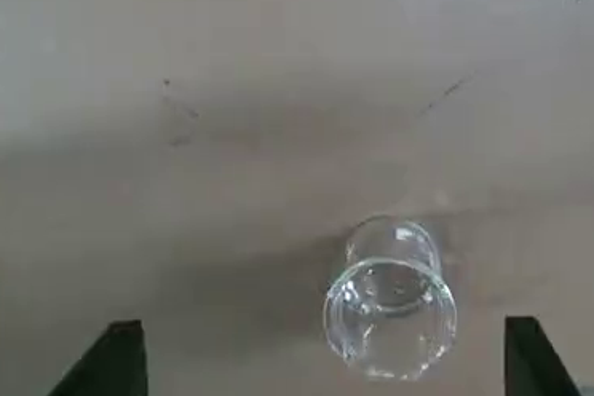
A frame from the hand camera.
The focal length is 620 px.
distance, fingertips to the measuring cup @ column 392, row 297 - 143 millimeters.
